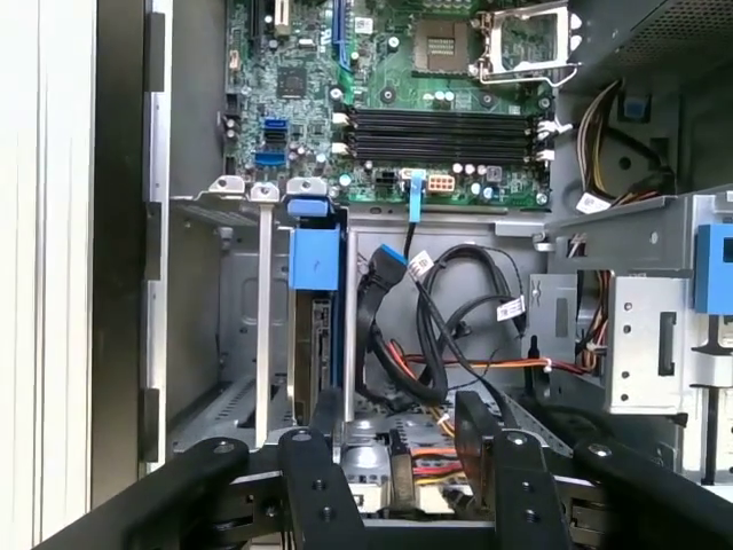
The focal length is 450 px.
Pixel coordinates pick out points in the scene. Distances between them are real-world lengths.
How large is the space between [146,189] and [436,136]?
0.219m

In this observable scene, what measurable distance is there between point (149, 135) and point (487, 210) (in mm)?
247

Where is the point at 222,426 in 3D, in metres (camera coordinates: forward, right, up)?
(0.232, -0.074, -0.075)

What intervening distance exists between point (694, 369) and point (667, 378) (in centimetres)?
1.3

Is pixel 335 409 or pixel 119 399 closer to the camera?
pixel 335 409

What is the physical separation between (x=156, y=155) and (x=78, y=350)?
0.243m

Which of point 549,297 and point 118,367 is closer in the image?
point 118,367

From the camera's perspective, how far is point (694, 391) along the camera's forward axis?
7.96 inches

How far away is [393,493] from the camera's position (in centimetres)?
18.9

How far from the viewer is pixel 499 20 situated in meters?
0.333

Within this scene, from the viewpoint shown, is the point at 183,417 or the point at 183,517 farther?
the point at 183,417

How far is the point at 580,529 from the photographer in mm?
103

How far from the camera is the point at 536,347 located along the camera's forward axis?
0.303 metres

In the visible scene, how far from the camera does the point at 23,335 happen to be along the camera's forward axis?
34.9cm

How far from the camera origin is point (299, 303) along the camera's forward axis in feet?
0.664

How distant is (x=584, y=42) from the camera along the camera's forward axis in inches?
12.18

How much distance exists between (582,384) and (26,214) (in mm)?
424

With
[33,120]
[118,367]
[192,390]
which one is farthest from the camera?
[33,120]

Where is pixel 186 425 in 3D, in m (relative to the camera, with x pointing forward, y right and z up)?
(0.230, -0.093, -0.074)

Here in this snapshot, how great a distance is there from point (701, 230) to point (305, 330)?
0.180 m

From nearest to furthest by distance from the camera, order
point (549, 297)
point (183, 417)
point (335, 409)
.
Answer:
point (335, 409), point (183, 417), point (549, 297)

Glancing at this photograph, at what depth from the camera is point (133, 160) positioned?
178 mm

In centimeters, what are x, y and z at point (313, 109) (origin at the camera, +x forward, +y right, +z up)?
(33.6, -4.0, 12.7)
